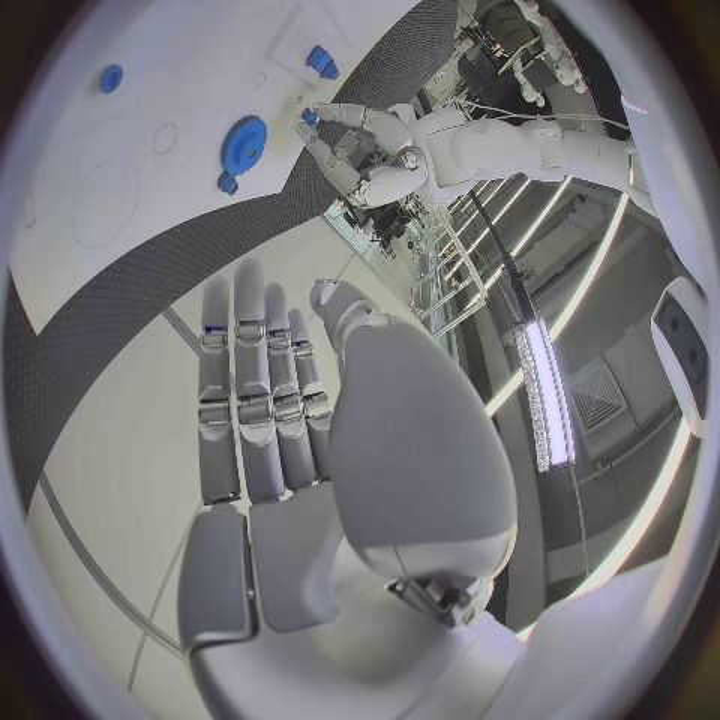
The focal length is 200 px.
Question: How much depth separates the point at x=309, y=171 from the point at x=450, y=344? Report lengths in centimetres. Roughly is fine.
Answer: 187 centimetres

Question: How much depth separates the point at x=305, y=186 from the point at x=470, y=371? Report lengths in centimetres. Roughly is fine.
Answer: 169 centimetres

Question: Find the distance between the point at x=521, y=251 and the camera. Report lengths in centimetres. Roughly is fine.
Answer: 206 centimetres

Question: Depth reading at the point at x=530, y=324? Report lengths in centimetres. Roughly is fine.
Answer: 48 centimetres

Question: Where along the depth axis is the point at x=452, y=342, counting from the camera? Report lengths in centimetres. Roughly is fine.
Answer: 221 centimetres

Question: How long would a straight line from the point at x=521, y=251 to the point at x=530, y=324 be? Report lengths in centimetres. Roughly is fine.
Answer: 262 centimetres

